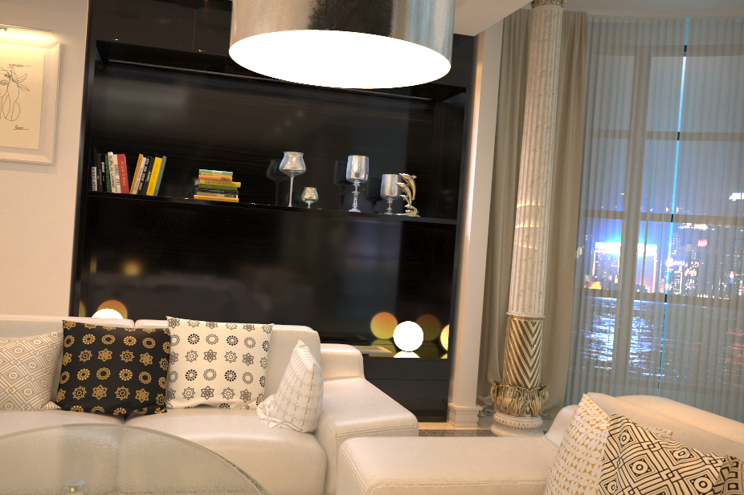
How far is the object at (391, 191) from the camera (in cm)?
516.2
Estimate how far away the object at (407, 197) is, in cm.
493.3
